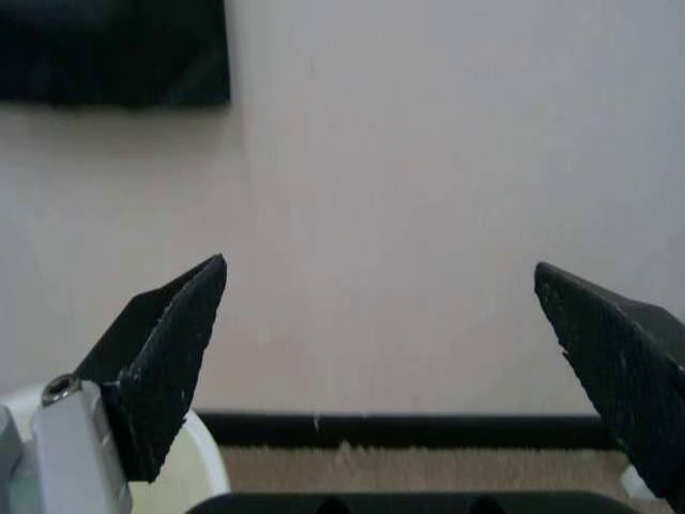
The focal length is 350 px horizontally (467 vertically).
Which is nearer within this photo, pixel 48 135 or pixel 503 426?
pixel 48 135

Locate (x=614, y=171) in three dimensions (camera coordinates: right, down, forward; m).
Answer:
(0.347, -0.082, 0.430)

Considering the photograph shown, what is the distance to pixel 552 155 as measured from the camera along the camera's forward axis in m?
0.424

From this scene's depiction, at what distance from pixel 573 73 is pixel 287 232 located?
0.367 metres

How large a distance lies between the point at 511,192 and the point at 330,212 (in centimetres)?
23.1

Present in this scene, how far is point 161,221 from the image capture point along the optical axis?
0.449 meters

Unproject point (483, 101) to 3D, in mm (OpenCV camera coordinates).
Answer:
(169, -139, 403)

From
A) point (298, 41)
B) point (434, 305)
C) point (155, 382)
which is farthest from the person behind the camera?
point (434, 305)

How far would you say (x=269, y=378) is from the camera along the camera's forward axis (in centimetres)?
53.3

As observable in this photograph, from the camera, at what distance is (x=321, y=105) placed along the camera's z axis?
1.326ft

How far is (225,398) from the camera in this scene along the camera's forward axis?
0.547 metres

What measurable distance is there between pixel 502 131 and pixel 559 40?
0.294 feet

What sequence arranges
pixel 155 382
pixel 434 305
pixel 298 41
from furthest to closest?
pixel 434 305
pixel 298 41
pixel 155 382

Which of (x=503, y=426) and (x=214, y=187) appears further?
(x=503, y=426)

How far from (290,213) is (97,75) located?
230 mm

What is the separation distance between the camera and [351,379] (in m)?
0.535

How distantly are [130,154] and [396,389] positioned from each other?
44.2 cm

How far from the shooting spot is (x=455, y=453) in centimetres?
57.2

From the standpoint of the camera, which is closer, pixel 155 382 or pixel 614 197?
pixel 155 382

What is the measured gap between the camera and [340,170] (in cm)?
42.9

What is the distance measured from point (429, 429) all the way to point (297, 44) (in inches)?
18.57

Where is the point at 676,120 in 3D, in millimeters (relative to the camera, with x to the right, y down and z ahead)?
(405, -124, 410)

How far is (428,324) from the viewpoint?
503 mm
